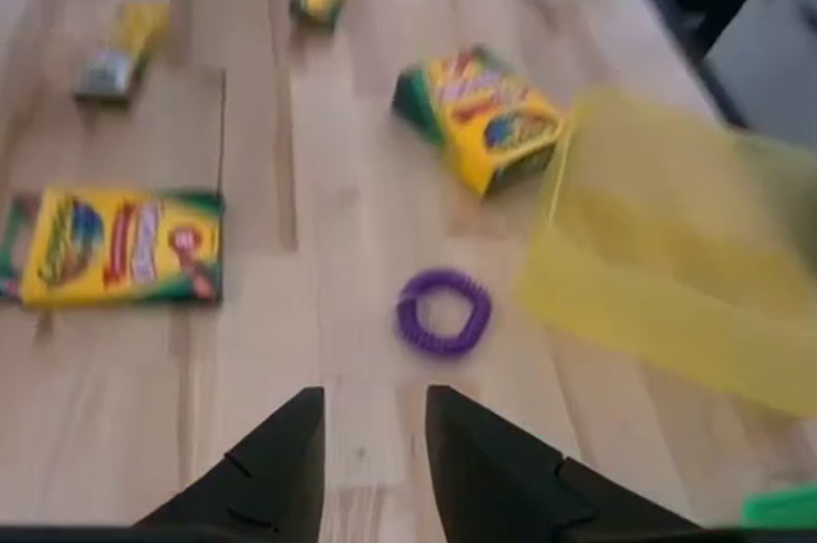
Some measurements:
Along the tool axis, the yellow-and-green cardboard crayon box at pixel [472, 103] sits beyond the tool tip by 28.4 cm.
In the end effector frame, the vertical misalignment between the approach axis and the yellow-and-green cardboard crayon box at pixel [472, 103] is 5.6 cm up.
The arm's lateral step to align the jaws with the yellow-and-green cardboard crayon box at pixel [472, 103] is 8.0 cm right.
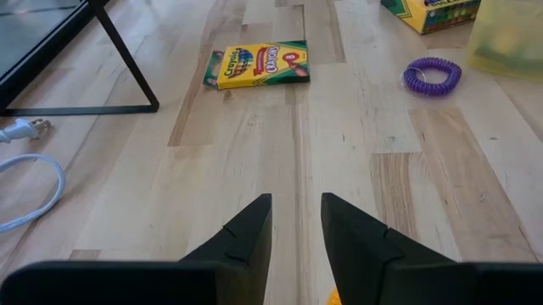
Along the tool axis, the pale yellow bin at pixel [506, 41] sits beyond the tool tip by 15.2 cm.
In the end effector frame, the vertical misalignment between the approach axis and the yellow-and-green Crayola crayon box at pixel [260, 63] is 4.7 cm up.
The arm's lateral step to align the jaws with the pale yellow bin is 18.5 cm right.
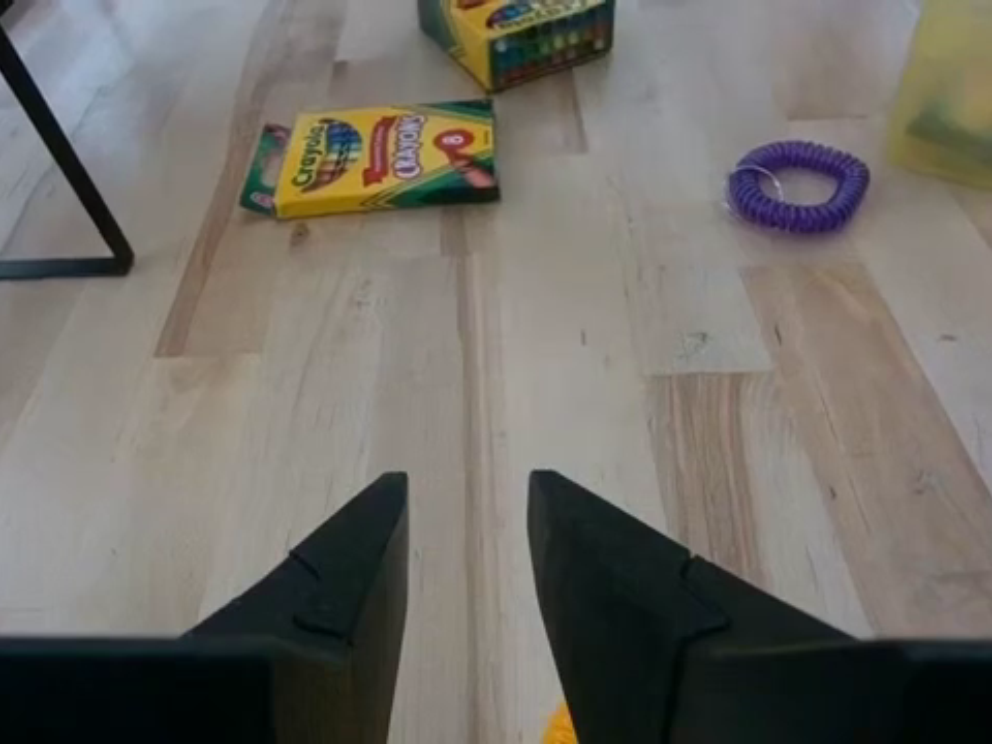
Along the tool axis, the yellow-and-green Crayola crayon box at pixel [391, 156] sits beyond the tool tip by 21.9 cm.
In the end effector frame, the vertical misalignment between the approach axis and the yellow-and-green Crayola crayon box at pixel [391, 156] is 4.7 cm up.
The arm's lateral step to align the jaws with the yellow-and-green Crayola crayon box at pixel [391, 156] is 2.0 cm left.
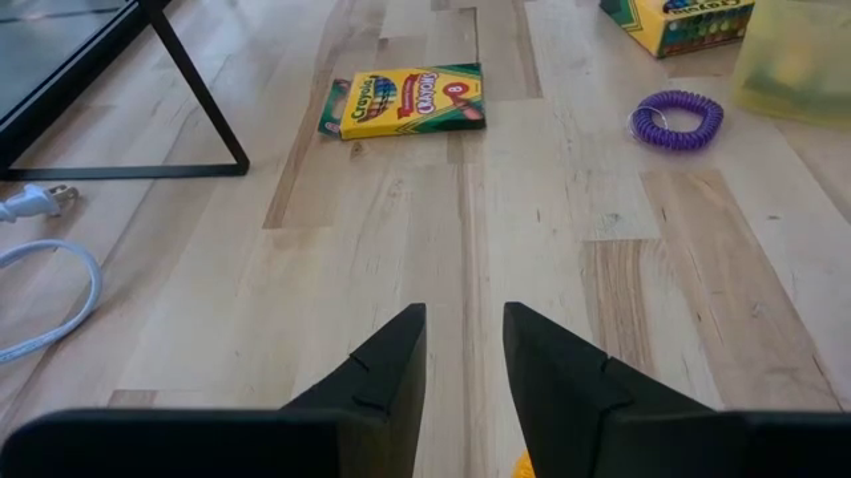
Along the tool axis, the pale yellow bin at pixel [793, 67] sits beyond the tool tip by 15.2 cm.
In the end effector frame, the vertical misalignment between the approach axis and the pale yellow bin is 6.6 cm up.
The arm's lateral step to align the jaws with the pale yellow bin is 18.5 cm right.
